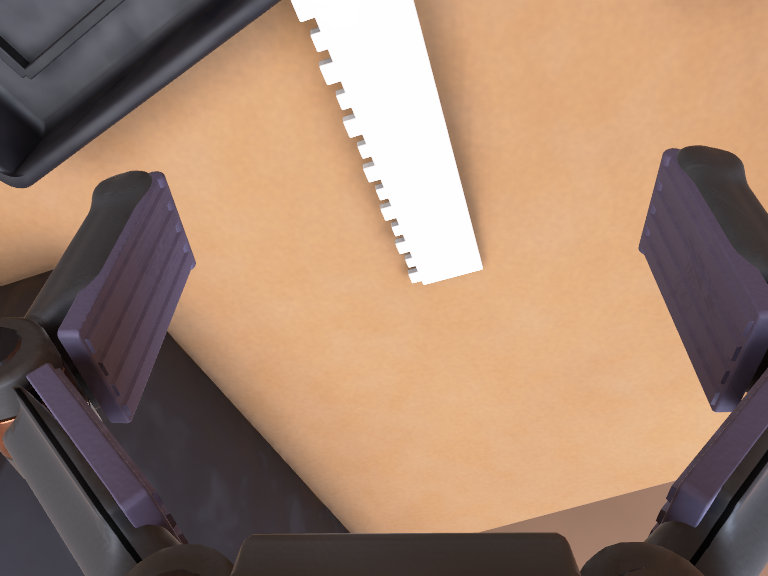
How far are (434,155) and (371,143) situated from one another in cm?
3.8

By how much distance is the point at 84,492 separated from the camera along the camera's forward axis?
0.079m

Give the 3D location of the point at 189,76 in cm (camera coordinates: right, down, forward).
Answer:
(-11.2, -12.2, 37.6)

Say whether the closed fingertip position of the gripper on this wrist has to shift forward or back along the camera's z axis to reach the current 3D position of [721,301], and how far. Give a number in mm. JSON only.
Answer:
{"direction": "back", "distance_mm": 32}

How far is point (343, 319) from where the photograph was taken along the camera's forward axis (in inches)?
20.21

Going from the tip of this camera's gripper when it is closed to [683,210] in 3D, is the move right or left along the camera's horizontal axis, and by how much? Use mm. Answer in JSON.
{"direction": "right", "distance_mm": 47}

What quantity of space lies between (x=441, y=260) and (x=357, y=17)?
195 mm

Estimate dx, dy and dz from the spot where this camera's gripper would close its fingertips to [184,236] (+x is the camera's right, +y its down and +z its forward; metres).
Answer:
(-0.048, 0.006, 0.003)

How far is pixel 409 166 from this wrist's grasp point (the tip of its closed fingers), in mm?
248

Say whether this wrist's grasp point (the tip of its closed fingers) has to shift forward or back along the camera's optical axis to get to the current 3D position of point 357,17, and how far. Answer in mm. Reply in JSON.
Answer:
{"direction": "forward", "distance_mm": 162}

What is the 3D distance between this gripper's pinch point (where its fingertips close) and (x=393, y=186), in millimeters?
257

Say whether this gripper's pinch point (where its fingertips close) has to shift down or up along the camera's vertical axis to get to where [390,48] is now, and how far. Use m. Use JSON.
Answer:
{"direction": "up", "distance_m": 0.098}

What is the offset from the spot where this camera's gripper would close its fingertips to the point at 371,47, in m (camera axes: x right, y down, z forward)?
(-0.011, -0.098, 0.176)

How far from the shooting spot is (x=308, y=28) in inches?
13.98

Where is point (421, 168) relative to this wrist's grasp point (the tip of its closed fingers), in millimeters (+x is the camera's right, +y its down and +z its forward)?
(16, -53, 244)

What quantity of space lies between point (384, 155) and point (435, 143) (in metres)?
0.029

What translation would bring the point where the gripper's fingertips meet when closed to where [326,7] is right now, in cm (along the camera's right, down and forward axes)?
(-3.1, -10.9, 15.7)

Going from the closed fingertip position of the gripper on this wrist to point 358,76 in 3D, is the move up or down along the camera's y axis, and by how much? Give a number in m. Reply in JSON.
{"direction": "up", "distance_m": 0.088}

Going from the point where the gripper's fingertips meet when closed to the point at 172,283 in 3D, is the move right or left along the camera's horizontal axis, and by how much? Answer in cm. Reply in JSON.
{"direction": "left", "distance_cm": 4.9}

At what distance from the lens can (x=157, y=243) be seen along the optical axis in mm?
125
